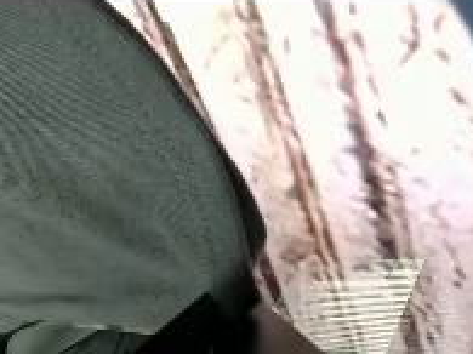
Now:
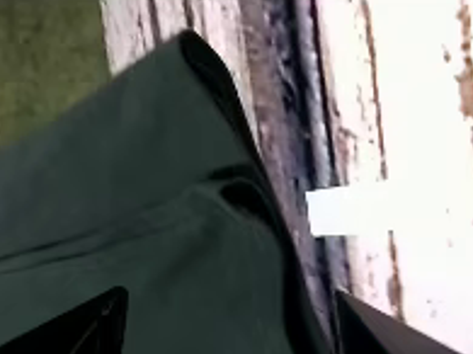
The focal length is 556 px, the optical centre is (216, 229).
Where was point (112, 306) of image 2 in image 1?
on the gripper
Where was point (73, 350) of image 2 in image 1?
on the gripper
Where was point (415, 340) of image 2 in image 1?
on the gripper
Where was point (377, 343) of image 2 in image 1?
on the gripper
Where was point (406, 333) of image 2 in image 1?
on the gripper
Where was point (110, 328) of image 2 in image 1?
on the gripper
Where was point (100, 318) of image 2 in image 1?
on the gripper
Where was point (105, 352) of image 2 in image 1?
on the gripper
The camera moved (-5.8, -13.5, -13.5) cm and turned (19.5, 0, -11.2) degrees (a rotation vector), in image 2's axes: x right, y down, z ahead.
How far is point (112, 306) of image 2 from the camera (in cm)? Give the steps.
Match in image 1: it moves with the camera, so can't triangulate
Depth by eye: about 15.0 cm
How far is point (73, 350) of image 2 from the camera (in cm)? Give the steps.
Match in image 1: it moves with the camera, so can't triangulate
Depth by eye: about 12.5 cm
